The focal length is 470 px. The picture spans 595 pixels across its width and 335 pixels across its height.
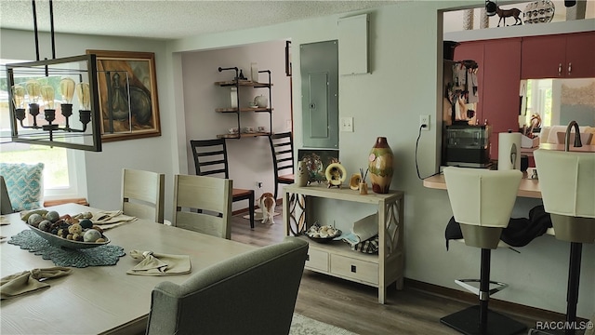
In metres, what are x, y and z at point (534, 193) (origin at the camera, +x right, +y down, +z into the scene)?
(1.30, 0.14, 2.58)

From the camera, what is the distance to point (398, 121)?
11.1 ft

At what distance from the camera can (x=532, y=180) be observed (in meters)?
2.88

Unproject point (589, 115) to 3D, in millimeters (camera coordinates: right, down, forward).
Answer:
(3067, -541, 4918)

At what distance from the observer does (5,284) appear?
5.17ft

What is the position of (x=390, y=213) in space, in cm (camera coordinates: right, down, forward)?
(66, 33, 336)

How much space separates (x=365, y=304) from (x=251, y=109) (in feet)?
10.1

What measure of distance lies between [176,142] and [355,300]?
2718mm

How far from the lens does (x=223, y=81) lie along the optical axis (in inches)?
218

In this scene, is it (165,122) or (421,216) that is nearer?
(421,216)

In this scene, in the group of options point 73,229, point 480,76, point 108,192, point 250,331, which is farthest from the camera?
point 480,76

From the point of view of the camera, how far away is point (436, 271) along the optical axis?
3.38 metres

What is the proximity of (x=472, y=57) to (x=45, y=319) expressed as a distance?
17.1ft

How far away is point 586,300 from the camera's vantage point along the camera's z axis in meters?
2.87

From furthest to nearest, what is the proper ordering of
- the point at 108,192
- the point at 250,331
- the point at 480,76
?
1. the point at 480,76
2. the point at 108,192
3. the point at 250,331

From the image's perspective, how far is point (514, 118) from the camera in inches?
206

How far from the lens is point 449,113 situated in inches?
133

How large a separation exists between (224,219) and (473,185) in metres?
1.31

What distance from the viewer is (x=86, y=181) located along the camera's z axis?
4.38m

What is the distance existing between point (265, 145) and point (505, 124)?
2.91 metres

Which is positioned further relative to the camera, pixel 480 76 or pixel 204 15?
pixel 480 76

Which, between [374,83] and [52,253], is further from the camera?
[374,83]

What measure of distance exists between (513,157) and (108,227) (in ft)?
7.95
